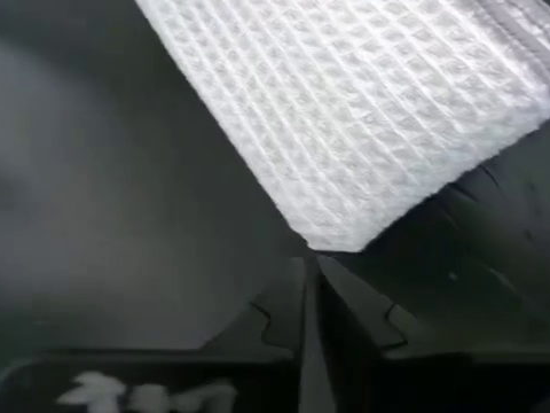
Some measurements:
The depth of the spot at pixel (x=83, y=154) is 8.1 inches.
The depth of the spot at pixel (x=4, y=63) is 9.0 inches.
The depth of the spot at pixel (x=415, y=235) is 5.5 inches.
The depth of the spot at pixel (x=508, y=274) is 5.1 inches.
The depth of the spot at pixel (x=517, y=274) is 5.1 inches.
The depth of the spot at pixel (x=189, y=344) is 7.2 inches.
Between the spot at pixel (x=517, y=274) and the spot at pixel (x=508, y=274), the distance is 0.1 inches.
Measured from the camera, the spot at pixel (x=548, y=199) is 4.9 inches away.
